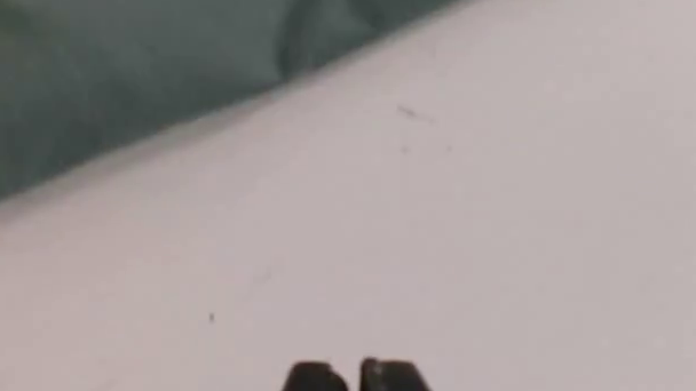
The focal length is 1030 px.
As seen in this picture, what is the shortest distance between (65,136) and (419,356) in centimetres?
12.9

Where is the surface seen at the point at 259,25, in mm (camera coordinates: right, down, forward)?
(-29, -55, 331)

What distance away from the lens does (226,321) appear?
0.33m

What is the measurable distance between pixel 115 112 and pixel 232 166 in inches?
1.67

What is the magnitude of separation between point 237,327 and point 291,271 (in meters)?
0.02

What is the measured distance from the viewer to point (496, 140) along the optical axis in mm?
339

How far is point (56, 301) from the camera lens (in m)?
0.32

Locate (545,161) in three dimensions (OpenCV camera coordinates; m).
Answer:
(0.065, -0.011, 0.339)

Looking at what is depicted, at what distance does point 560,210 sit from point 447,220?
0.122ft

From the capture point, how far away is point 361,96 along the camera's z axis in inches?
13.35

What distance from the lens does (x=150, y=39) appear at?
12.55 inches

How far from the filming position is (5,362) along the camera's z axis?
0.32 m

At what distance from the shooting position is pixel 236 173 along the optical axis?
0.33 metres

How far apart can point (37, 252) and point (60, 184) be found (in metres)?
0.02

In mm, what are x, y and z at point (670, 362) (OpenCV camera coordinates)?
(102, 53, 331)

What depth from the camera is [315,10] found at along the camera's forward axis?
1.122ft

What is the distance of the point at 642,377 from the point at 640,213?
0.05m

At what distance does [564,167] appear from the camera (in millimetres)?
339
